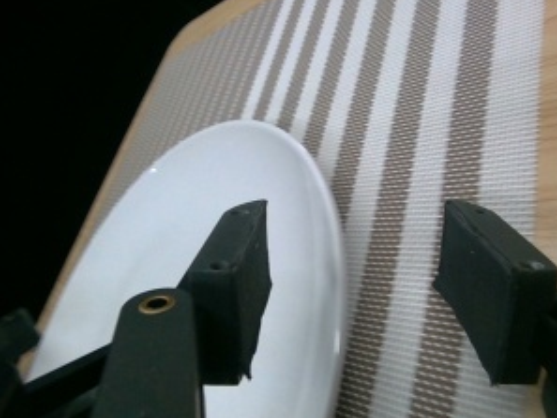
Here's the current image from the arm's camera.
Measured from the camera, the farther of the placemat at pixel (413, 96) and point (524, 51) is the placemat at pixel (413, 96).
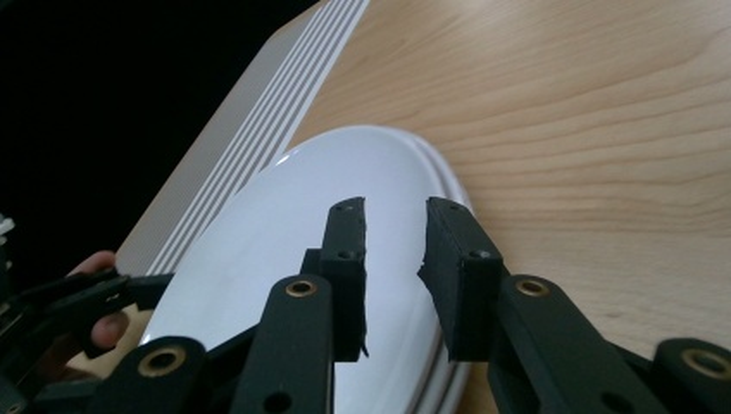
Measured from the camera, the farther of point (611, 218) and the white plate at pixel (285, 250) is the white plate at pixel (285, 250).
